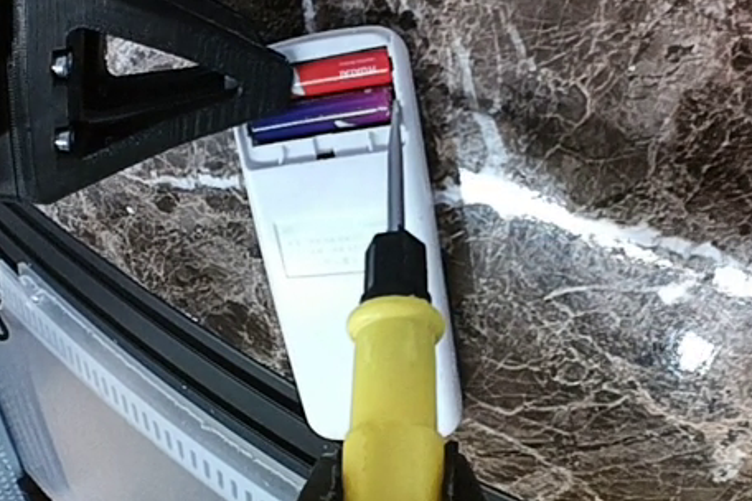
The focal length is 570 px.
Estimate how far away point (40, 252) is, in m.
0.334
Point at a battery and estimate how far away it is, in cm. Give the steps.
Position in the image: (352, 109)
Endpoints: (249, 127), (392, 104)
Size in the image = sqrt((392 - 249)^2 + (127 - 104)^2) = 145 px
Actual size: about 4.3 cm
Distance = focal length * actual size / size in the image = 570 * 4.3 / 145 = 16.9 cm
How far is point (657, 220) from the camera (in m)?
0.136
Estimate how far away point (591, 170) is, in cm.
14.2
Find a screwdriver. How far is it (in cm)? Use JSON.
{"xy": [393, 445], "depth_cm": 8.1}
